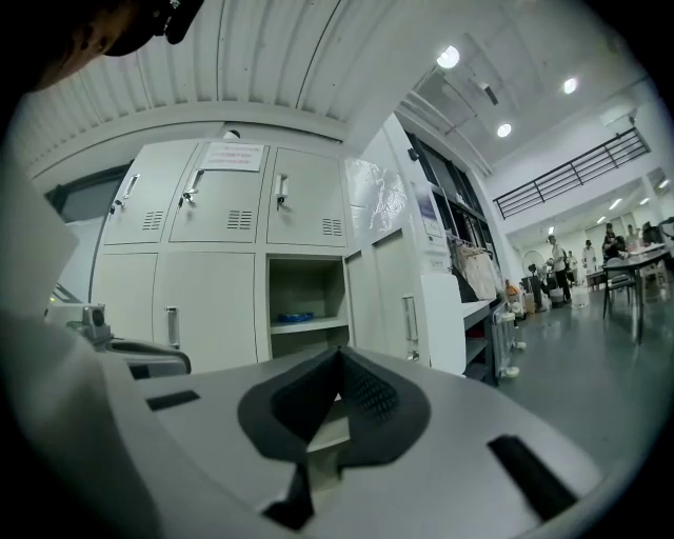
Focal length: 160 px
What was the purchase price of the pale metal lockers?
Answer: The price of the lockers cannot be determined from the photo.
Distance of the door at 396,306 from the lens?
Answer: 0.34 meters or so.
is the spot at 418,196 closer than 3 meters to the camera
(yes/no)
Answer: yes
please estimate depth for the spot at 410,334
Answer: It's 0.30 meters away.
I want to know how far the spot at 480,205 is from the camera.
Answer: Approximately 3.59 meters.
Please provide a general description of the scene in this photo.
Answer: The photo shows a wide, fisheye view of an indoor space with pale metal lockers in front of the gripper, one compartment of which is open and contains a blue object. To the right, a large white room with a dark floor extends into the background, where several people and a table can be seen. Round ceiling lights and a black railing are visible above.
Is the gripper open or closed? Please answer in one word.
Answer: Open
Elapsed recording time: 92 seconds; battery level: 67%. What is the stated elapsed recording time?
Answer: The stated elapsed recording time is 92 seconds.
